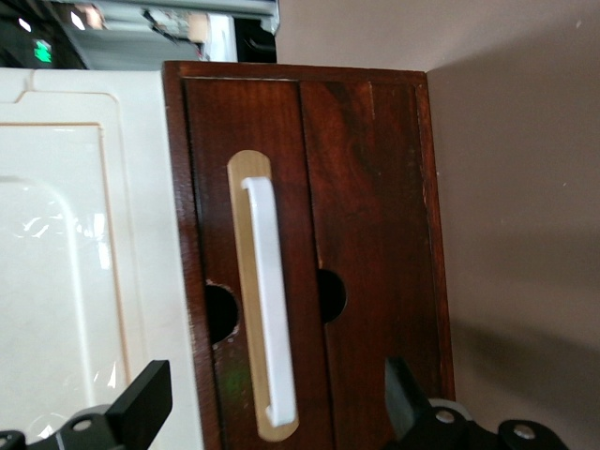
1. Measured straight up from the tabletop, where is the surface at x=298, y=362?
It's 132 millimeters up.
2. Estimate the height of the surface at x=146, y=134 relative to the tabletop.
It's 216 millimeters up.
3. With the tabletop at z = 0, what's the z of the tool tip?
I'd estimate 165 millimeters.
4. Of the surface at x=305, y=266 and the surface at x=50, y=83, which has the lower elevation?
It's the surface at x=305, y=266.
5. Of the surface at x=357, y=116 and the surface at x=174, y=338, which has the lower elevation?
The surface at x=357, y=116 is lower.
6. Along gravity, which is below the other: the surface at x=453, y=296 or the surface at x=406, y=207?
It's the surface at x=453, y=296.
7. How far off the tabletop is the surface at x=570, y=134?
Its height is 0 millimeters.
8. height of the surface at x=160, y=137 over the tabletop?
Its height is 207 millimeters.
